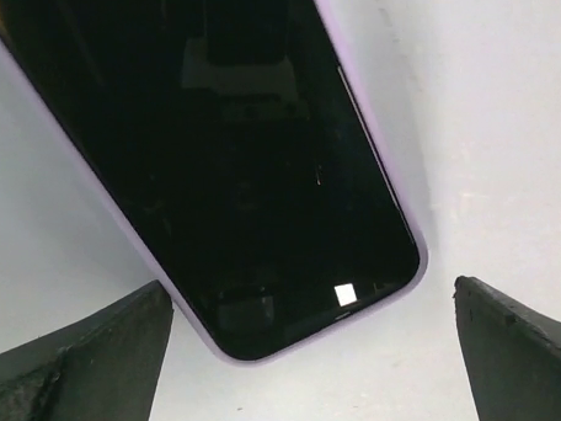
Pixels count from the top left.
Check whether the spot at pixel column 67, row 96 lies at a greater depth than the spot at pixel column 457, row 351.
no
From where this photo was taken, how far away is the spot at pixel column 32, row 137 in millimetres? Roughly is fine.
It's 134 millimeters away.
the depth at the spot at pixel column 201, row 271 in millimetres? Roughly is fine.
The spot at pixel column 201, row 271 sits about 142 millimeters away.
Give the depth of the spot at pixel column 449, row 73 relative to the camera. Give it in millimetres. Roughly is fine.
I'd say 141 millimeters.
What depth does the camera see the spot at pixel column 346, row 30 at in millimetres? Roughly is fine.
I'd say 133 millimeters.
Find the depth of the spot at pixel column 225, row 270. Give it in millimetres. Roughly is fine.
About 143 millimeters.
